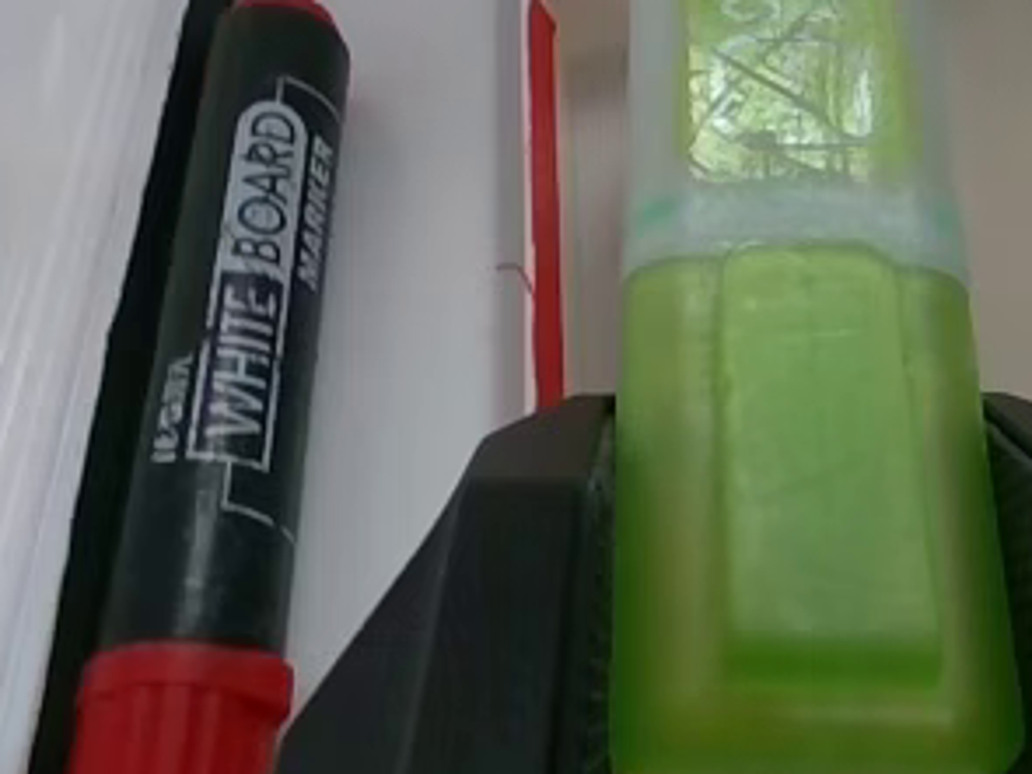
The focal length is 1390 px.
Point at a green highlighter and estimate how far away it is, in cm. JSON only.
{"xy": [813, 621], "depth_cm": 8.5}
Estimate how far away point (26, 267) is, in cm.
14.8
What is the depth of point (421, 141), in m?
0.180
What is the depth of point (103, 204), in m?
0.158
